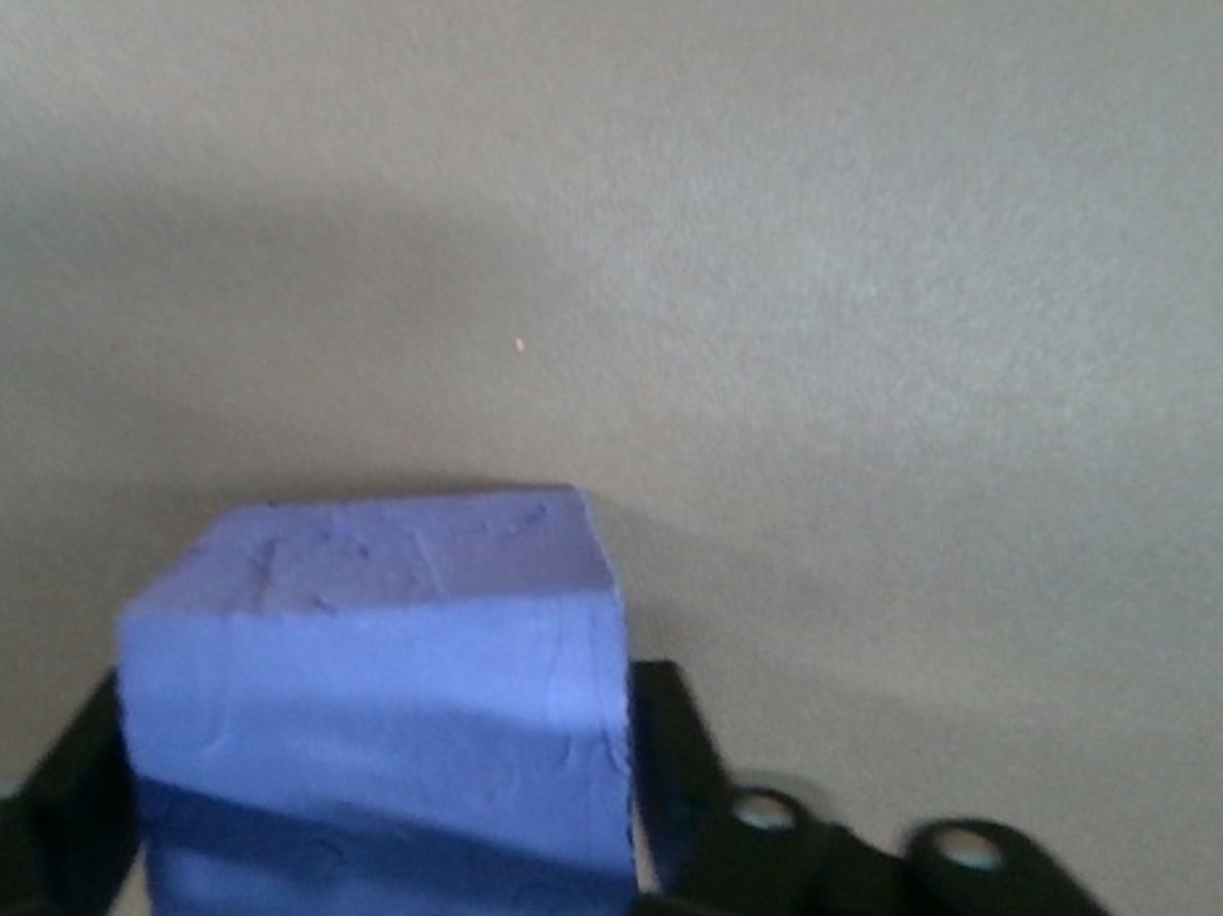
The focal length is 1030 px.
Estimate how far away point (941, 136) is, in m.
0.18
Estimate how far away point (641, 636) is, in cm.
18.3
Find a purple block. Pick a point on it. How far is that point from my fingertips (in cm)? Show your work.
Where the fingertips would meet: pixel (396, 694), depth ≈ 16.4 cm
Purple block: pixel (371, 689), depth ≈ 11.9 cm
Ahead = object depth - fingertip depth = 11.9 - 16.4 = -4.5 cm
Right of the fingertips ≈ 0.0 cm
Down from the fingertips ≈ -1.7 cm
Total distance = √(ahead² + right² + down²) = √((-4.5)² + 0.0² + (-1.7)²) = 4.8 cm
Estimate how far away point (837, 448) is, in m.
0.18
